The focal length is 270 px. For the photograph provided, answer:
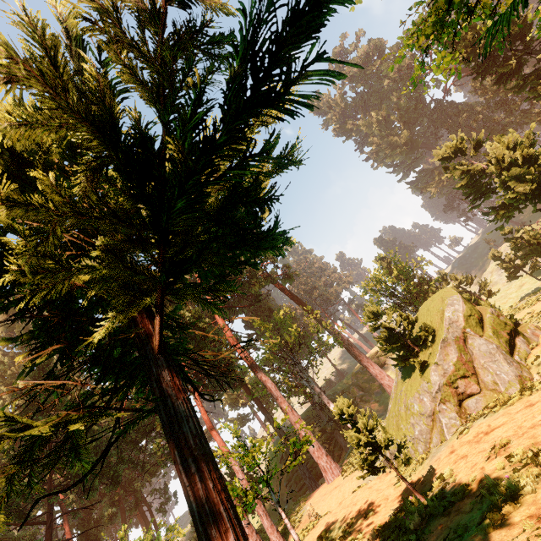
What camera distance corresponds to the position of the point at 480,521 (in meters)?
4.81

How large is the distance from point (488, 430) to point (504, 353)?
4.59 metres

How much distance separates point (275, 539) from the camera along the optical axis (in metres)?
16.1

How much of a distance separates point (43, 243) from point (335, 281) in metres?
79.3

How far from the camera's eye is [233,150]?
211 centimetres

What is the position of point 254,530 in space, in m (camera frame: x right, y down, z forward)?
(-1.13, 17.82, 18.55)

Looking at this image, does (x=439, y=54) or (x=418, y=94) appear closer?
(x=439, y=54)

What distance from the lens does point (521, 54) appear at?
24422mm

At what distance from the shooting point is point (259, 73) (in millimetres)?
1843

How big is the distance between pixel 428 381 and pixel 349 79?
79.9 meters

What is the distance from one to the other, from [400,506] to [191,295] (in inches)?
467

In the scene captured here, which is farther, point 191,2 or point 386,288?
point 386,288

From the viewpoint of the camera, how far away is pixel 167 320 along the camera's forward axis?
16.3ft

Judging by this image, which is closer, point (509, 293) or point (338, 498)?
point (338, 498)

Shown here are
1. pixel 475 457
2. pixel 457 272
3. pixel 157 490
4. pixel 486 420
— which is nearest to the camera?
pixel 475 457

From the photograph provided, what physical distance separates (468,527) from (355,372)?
46.7 meters

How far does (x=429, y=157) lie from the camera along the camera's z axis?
79.1 metres

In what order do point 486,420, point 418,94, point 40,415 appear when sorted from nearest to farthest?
point 486,420, point 40,415, point 418,94

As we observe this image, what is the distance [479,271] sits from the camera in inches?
2653

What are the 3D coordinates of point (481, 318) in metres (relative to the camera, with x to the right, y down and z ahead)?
(10.40, 2.36, 13.34)

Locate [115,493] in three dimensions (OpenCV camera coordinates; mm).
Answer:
(-19246, 27637, 33562)

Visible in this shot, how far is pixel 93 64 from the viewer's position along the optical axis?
1.53m

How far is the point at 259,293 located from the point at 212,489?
35.9 meters
